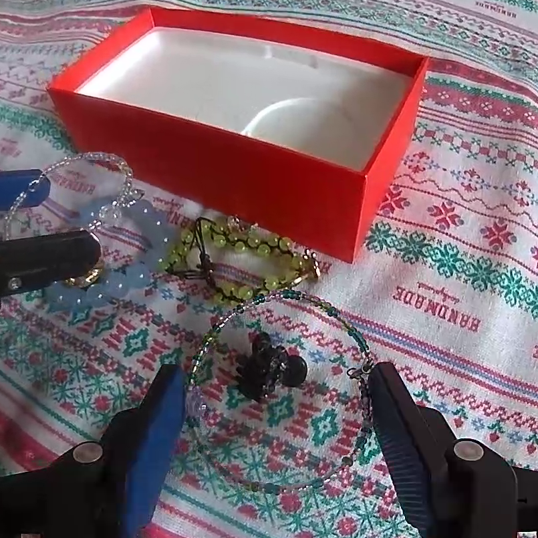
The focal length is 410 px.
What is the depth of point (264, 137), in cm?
18.0
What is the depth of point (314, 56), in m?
0.20
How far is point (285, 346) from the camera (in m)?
0.17
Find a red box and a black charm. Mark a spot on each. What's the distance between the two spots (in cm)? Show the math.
Red box: pixel (311, 200), depth ≈ 15.9 cm
Black charm: pixel (267, 365), depth ≈ 15.1 cm
Difference across the image ≈ 6.5 cm
Depth difference = 15.9 − 15.1 = 0.8 cm
Distance = √(difference across the image² + depth difference²) = √(6.5² + 0.8²) = 6.5 cm
